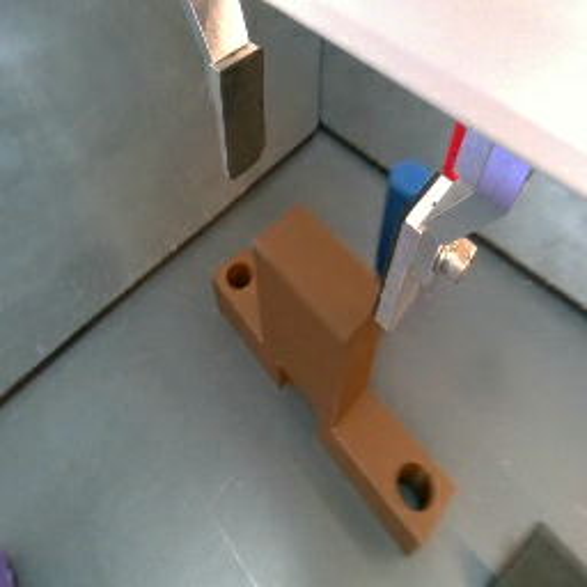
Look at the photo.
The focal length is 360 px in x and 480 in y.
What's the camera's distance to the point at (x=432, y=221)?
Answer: 4.2 in.
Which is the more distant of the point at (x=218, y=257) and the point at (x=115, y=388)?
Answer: The point at (x=218, y=257).
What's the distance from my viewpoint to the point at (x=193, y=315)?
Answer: 11.0 in.
